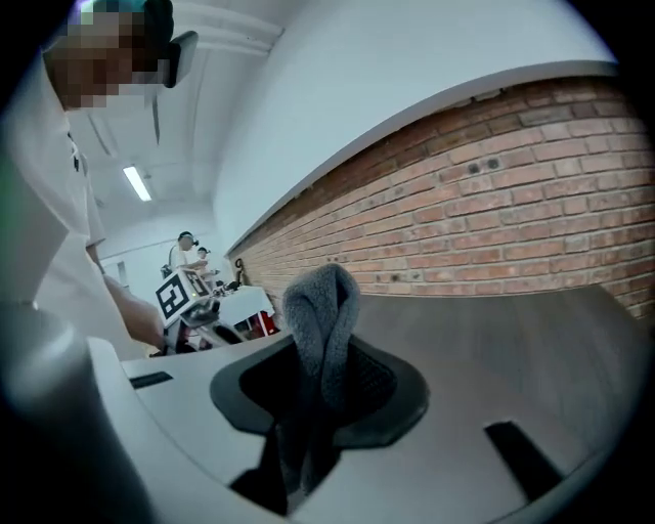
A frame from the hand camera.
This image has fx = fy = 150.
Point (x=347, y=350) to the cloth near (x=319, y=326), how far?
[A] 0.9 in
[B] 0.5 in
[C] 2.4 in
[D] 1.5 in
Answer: [A] 0.9 in
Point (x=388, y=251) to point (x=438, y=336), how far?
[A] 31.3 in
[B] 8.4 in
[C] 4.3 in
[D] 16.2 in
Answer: [D] 16.2 in
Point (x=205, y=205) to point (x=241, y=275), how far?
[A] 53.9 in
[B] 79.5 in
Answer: [B] 79.5 in
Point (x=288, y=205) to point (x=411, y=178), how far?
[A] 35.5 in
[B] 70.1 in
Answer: [A] 35.5 in
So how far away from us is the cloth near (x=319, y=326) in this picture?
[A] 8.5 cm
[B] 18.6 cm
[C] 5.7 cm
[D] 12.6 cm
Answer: [A] 8.5 cm
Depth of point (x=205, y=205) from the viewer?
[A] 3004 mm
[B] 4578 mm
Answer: [A] 3004 mm
